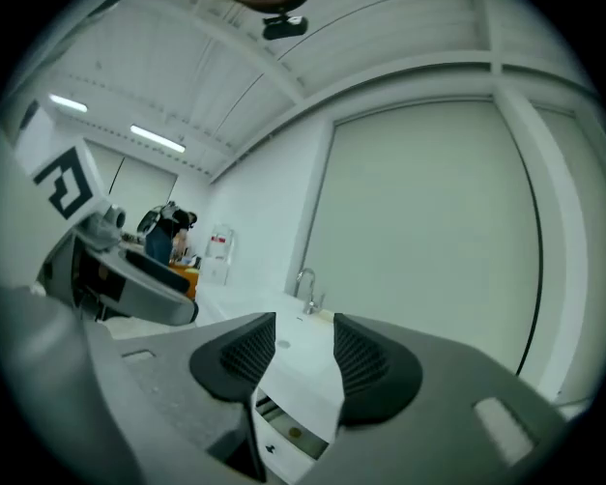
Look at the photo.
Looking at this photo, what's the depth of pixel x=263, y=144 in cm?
196 cm.
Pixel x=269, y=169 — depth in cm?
157 cm.
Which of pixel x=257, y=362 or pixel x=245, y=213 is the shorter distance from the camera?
Pixel x=257, y=362.
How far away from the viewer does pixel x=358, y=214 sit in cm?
93 cm.
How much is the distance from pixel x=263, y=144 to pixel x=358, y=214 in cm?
194 cm.
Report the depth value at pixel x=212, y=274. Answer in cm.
152 cm.
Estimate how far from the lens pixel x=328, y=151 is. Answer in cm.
121 cm.
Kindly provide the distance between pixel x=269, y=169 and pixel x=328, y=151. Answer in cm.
72 cm.
